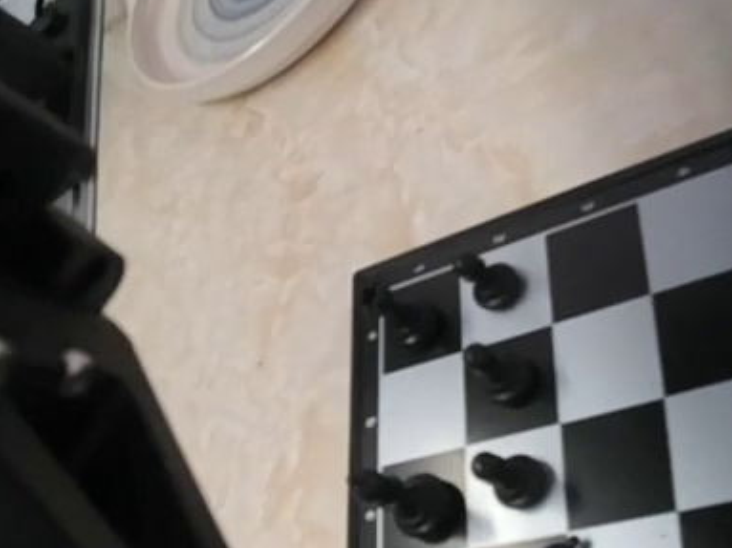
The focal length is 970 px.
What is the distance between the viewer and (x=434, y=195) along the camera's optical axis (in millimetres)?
364

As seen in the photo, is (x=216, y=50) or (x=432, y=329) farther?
(x=216, y=50)

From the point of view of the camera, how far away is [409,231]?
36.4cm

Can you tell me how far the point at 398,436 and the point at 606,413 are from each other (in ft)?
0.24

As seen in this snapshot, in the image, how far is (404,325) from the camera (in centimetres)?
31.0

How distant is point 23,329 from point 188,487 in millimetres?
30

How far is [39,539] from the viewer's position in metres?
0.09

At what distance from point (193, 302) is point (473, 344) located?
0.19m

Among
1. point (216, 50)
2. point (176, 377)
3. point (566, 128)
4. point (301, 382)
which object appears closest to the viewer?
point (566, 128)

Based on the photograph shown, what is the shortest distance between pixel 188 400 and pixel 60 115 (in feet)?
0.87

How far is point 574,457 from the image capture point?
0.26 m

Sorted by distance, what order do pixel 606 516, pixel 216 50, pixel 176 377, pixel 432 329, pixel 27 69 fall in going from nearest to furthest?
pixel 606 516, pixel 432 329, pixel 176 377, pixel 216 50, pixel 27 69

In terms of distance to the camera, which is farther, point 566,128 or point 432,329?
point 566,128

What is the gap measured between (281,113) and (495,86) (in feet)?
0.40

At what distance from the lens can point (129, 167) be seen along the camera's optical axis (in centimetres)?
52.3

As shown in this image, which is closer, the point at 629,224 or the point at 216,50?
the point at 629,224

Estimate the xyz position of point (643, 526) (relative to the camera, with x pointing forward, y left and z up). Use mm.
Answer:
(242, -72, -65)

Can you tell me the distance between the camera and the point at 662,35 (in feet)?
1.07

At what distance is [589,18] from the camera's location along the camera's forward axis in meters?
0.35

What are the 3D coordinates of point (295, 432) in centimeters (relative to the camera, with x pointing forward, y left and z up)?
(35.9, 2.6, -5.9)

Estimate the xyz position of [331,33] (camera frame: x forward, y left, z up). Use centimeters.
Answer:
(45.0, 1.6, 11.3)

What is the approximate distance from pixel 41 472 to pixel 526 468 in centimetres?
19.2

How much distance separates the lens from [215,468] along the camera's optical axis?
1.244 feet
